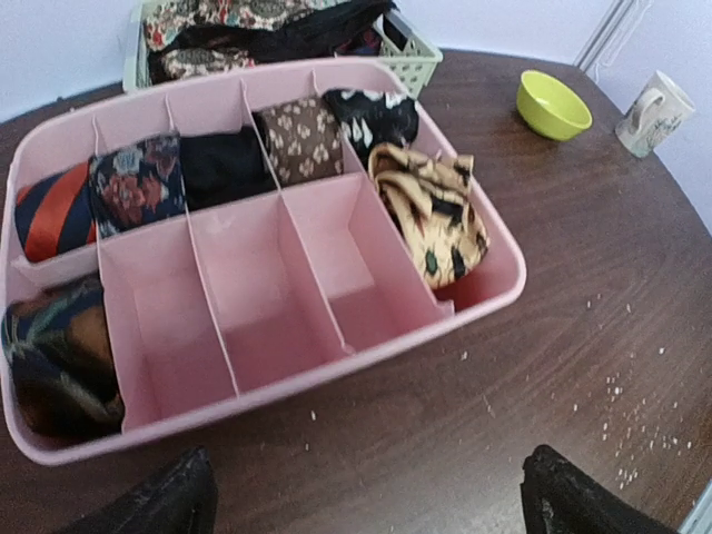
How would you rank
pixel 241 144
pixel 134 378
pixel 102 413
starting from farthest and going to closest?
pixel 241 144
pixel 134 378
pixel 102 413

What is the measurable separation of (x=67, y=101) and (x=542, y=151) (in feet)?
1.967

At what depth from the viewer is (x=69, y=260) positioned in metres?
0.175

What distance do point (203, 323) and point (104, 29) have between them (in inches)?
14.92

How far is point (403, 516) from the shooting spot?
8.43 inches

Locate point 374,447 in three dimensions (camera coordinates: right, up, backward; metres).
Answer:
(0.006, -0.113, -0.233)

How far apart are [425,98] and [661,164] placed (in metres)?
0.496

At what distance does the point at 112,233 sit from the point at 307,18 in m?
0.345

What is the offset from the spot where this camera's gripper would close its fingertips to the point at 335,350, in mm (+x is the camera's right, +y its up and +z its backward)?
(-18, 12, -114)

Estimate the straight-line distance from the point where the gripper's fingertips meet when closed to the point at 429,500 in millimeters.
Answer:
168

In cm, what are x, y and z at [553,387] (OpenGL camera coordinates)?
(15.8, -9.2, -27.9)

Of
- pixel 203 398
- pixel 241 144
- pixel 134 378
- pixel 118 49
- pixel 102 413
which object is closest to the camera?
pixel 102 413

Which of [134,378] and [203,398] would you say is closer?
[134,378]

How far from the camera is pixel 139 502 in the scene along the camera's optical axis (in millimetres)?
59

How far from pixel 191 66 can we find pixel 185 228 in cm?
19.6

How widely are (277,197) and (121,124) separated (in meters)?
0.145

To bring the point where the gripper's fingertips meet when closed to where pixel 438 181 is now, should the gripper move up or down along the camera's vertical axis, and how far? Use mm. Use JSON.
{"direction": "up", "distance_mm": 112}

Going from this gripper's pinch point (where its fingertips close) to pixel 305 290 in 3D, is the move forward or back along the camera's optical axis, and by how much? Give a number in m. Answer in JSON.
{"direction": "forward", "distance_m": 0.138}

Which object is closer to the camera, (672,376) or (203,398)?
(203,398)

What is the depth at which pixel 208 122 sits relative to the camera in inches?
10.42

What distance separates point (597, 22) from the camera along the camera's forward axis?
56.3 cm

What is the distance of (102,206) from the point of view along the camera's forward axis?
190 mm

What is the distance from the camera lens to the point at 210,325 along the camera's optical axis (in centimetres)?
23.9

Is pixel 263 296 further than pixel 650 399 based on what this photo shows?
No

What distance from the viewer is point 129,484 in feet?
0.604

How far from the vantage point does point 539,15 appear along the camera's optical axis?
0.515m

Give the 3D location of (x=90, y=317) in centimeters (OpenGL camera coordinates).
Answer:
(-13.8, -2.0, -15.3)
